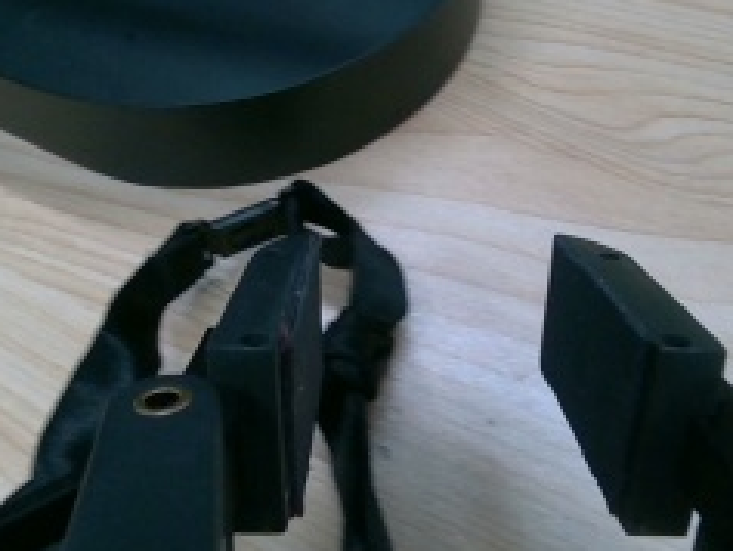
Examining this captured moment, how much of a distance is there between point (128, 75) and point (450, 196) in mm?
100

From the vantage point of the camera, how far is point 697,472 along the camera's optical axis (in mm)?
72

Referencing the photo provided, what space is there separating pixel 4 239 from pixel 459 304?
0.371 feet

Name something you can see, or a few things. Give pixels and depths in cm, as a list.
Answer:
- black strap [351,338]: 13.0 cm

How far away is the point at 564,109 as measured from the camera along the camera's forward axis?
17.7 centimetres

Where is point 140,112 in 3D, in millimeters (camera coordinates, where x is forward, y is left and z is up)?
(146, 49, 35)

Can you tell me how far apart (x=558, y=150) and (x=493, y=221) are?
2.8cm

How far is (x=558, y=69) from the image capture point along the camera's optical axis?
0.184 meters

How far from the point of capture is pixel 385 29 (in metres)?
0.195

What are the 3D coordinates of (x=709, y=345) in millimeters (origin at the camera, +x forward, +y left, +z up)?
(71, -37, -7)

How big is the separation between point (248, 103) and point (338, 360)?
0.060 m

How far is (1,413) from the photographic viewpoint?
14.6 centimetres

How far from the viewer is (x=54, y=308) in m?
0.158

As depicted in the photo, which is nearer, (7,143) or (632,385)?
(632,385)

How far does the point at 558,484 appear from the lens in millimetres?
131

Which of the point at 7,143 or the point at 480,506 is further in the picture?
the point at 7,143

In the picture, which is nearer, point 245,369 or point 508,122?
point 245,369

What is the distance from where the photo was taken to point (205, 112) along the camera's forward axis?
14.7 centimetres
